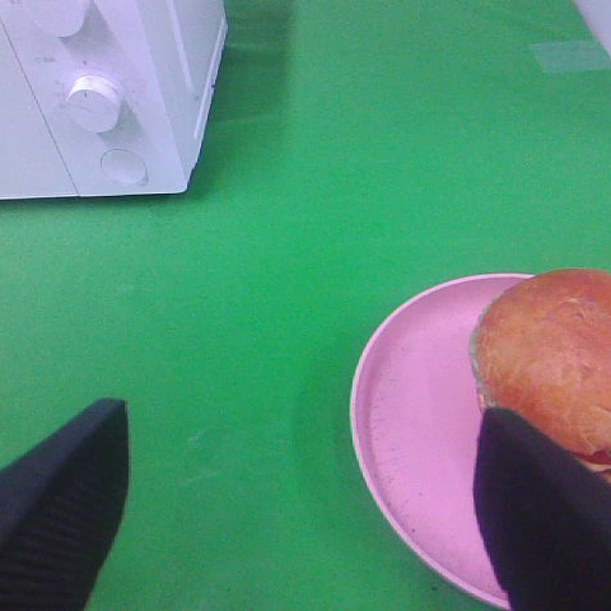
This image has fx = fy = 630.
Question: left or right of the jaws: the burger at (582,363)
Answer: right

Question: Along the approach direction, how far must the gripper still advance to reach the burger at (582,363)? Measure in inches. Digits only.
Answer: 6.2

